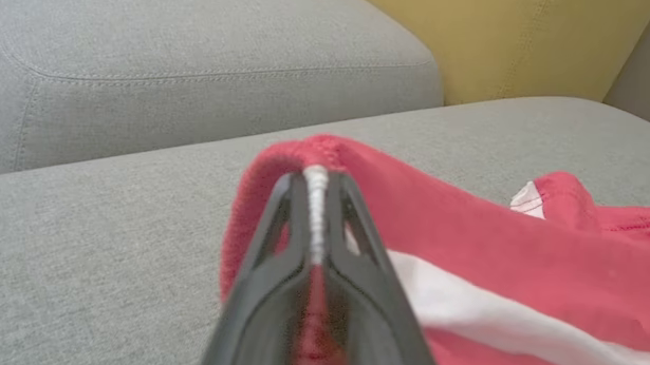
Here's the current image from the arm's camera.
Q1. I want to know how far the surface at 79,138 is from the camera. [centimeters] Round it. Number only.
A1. 45

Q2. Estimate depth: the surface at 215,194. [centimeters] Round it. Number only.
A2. 29

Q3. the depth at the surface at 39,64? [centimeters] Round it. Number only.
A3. 45

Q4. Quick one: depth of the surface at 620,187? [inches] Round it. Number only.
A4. 17

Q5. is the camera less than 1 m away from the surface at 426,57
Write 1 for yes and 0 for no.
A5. 1

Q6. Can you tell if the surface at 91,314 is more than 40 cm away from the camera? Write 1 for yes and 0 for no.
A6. 0

